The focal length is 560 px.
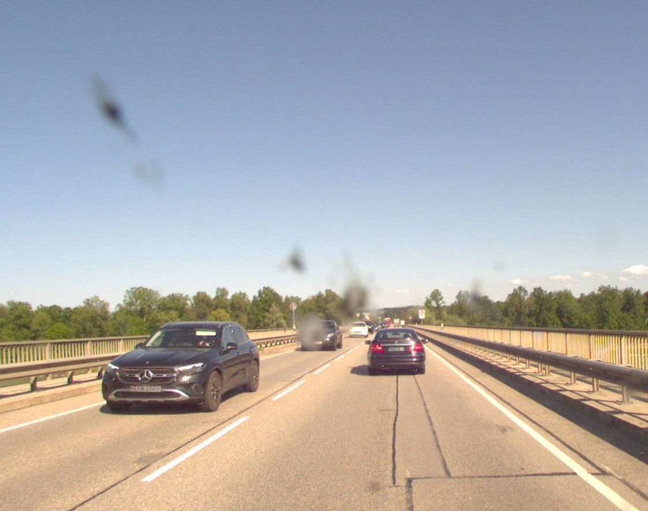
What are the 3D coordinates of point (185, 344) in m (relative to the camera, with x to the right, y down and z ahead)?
(-2.92, 1.92, 12.37)

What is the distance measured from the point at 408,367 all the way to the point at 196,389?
276 inches

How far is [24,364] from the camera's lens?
11431 millimetres

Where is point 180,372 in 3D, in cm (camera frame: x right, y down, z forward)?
(-242, 200, 984)

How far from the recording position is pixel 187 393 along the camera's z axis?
32.1 feet

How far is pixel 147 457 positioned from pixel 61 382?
8854 mm

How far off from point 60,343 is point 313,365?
8545 mm

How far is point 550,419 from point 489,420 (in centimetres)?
96

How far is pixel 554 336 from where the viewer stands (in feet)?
52.8

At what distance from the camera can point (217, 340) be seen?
12.2 m

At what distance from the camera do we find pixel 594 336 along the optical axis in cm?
1276

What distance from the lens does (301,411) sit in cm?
973

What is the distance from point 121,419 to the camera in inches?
363

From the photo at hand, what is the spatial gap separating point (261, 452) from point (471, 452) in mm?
2476

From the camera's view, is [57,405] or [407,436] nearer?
[407,436]

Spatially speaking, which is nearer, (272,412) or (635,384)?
(635,384)

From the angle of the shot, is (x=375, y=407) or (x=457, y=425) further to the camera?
(x=375, y=407)

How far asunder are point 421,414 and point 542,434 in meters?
2.32

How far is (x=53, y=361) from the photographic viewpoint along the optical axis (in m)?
12.4

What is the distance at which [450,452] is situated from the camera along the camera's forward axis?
6289mm

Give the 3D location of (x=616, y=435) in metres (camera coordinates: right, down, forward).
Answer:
(3.84, 2.32, 6.80)

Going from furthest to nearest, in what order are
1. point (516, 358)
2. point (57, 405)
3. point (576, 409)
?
point (516, 358)
point (57, 405)
point (576, 409)

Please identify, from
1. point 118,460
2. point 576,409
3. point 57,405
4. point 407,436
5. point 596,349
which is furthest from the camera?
point 596,349
